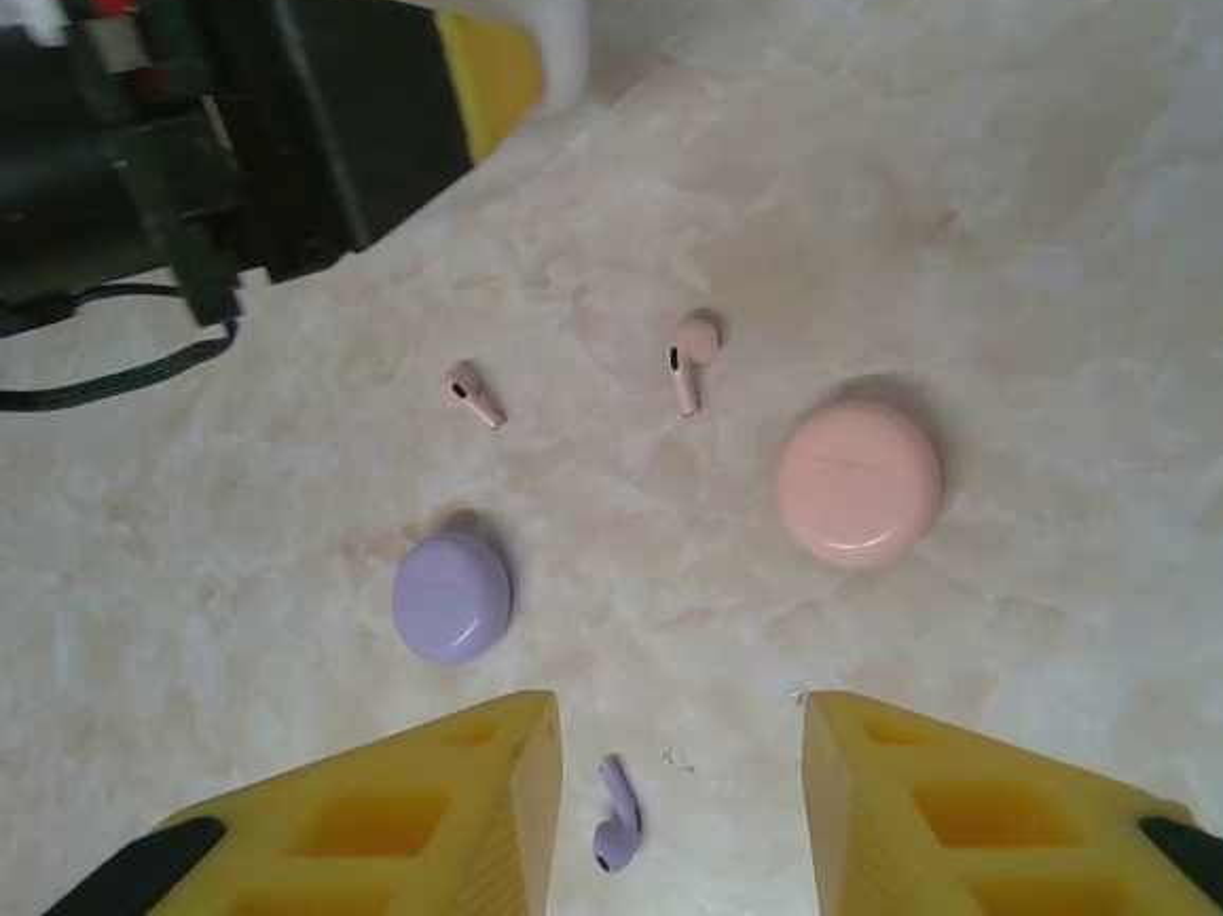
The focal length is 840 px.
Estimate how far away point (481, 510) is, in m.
0.33
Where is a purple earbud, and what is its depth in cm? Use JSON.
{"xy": [614, 826], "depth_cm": 27.6}
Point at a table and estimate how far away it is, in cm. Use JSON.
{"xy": [1103, 174], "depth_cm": 24.2}
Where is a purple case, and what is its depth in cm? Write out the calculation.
Position in the image: (453, 595)
Edge pixels: (452, 532), (452, 665)
Span in pixels = 665 - 532 = 133 px
Actual span ~ 4.8 cm
Depth = focal length * actual span / span in pixels = 840 * 4.8 / 133 = 30.3 cm
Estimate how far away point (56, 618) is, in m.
0.45
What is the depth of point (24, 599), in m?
0.47
